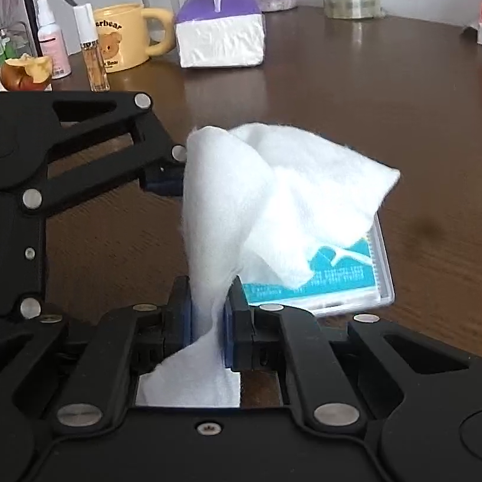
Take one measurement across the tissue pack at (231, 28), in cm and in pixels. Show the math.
True size: about 9.8 cm
Edges: (176, 30), (263, 27)
Size in the image = sqrt((263 - 176)^2 + (30 - 27)^2) = 87 px
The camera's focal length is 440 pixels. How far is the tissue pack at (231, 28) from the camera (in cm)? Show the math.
Distance = focal length * true size / size in the image = 440 * 9.8 / 87 = 49.6 cm
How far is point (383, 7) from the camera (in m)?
0.687
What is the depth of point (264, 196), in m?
0.142
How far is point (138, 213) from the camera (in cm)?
29.0
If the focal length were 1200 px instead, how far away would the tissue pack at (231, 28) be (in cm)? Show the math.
Distance = focal length * true size / size in the image = 1200 * 9.8 / 87 = 135.2 cm
